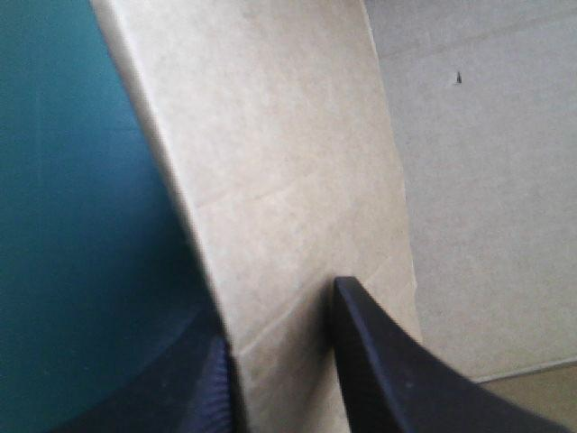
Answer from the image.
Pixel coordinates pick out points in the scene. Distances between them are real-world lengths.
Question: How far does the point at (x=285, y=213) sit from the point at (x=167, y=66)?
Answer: 1.8 in.

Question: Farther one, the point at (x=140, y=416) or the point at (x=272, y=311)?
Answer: The point at (x=272, y=311).

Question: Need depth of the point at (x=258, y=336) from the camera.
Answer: 3.7 in.

